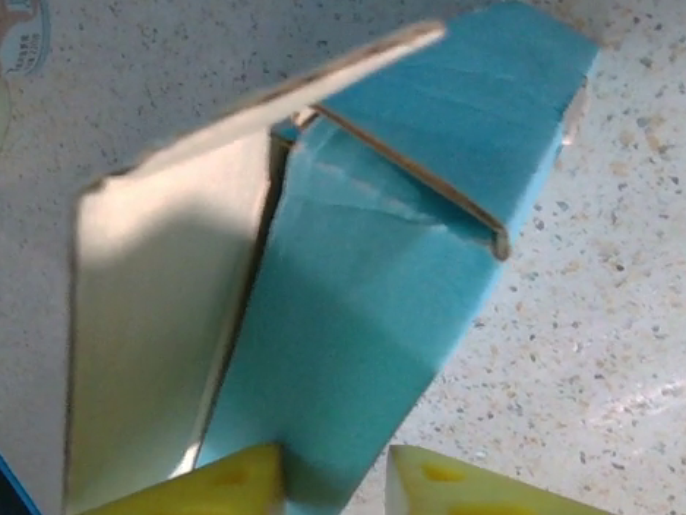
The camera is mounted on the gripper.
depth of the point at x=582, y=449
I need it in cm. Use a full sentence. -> From the viewpoint of this photo, the point at x=582, y=449 is 20.8 cm away.
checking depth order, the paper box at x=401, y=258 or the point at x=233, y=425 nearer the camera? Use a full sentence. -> From the camera's viewpoint, the closer of the paper box at x=401, y=258 and the point at x=233, y=425 is the paper box at x=401, y=258.
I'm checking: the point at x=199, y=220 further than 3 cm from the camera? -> yes
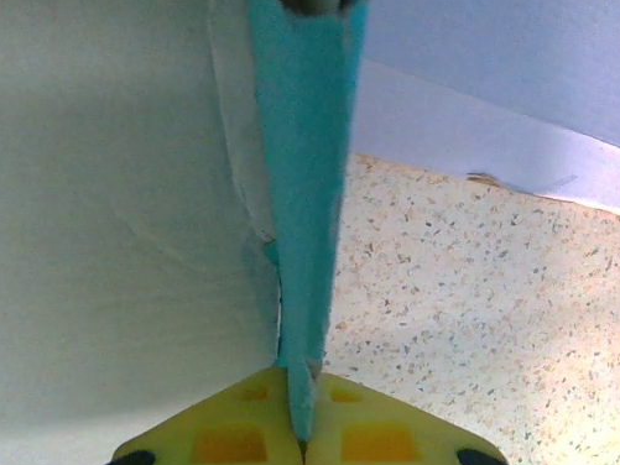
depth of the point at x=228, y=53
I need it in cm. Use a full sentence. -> From the viewpoint of this photo, the point at x=228, y=53 is 12.9 cm away.
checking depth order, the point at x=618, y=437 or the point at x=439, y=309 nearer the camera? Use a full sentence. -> From the camera's viewpoint, the closer of the point at x=618, y=437 and the point at x=439, y=309 is the point at x=439, y=309.
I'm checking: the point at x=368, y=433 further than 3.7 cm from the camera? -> yes
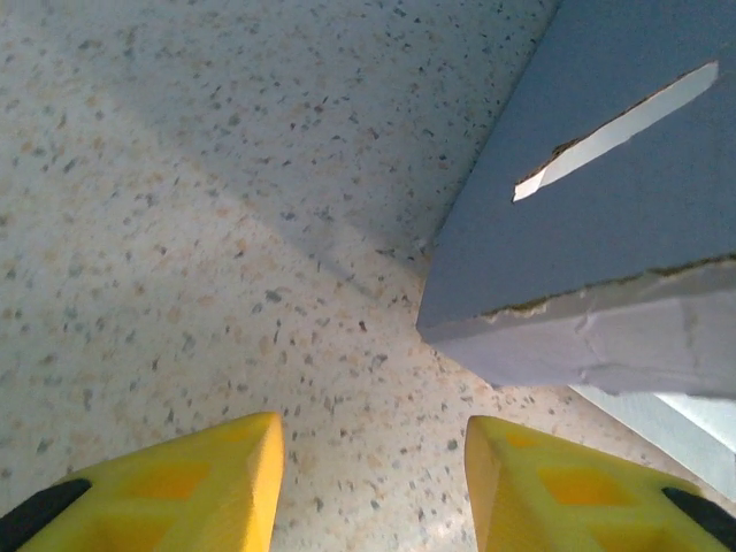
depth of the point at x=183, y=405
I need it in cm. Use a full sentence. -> From the viewpoint of this photo, the point at x=183, y=405 is 12.0 cm away.
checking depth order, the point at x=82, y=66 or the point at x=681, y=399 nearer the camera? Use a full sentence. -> From the camera's viewpoint, the closer of the point at x=82, y=66 and the point at x=681, y=399 is the point at x=82, y=66.
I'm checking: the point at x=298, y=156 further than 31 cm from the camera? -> no
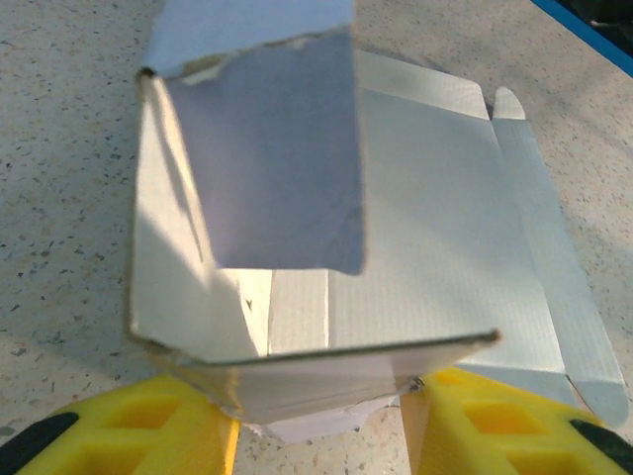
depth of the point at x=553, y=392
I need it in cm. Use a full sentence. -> From the viewpoint of this photo, the point at x=553, y=392 is 19.4 cm away.
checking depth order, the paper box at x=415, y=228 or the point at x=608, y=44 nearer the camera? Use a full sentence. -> From the camera's viewpoint, the closer of the paper box at x=415, y=228 and the point at x=608, y=44 is the paper box at x=415, y=228.
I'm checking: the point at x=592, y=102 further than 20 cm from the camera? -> yes
